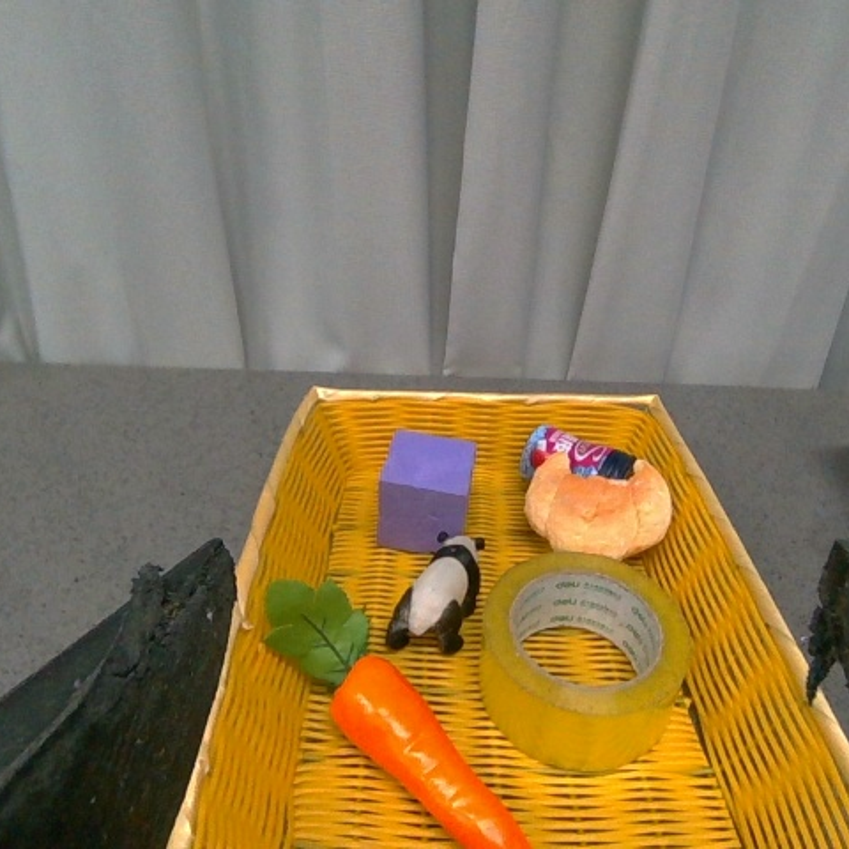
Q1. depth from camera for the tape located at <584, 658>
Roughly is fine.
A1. 43 cm

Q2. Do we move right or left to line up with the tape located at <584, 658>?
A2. right

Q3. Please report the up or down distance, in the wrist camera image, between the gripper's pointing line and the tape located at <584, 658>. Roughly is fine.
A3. down: 27 cm

